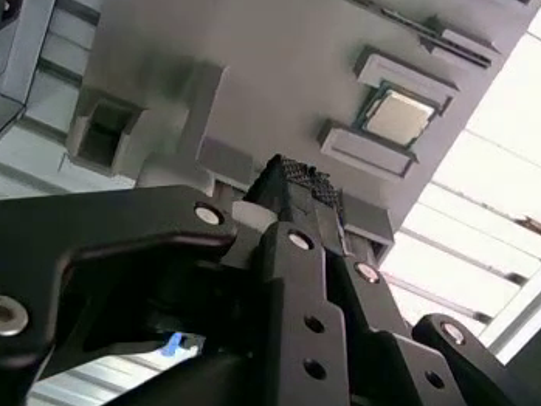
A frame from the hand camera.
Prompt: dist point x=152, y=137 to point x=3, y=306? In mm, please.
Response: approx. 312mm

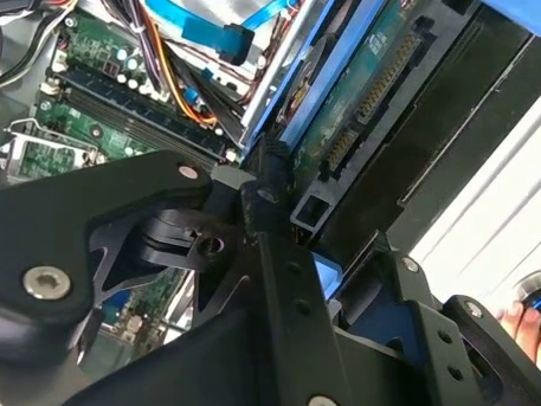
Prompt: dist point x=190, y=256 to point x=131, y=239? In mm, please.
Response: approx. 13mm

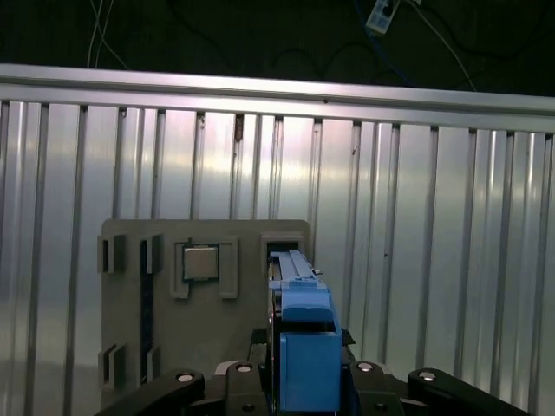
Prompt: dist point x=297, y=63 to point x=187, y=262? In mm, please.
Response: approx. 1027mm

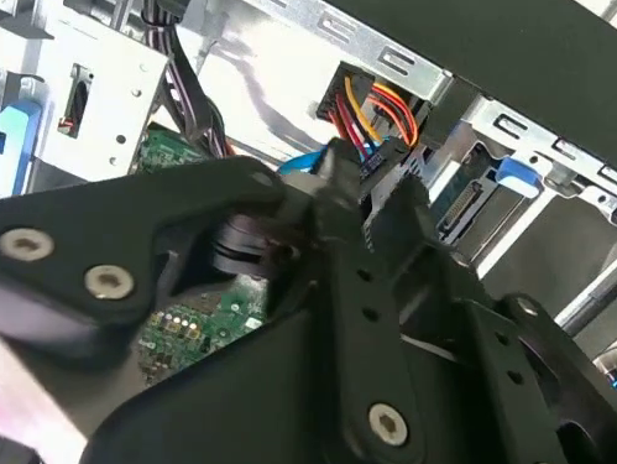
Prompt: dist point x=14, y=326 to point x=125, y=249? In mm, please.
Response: approx. 17mm

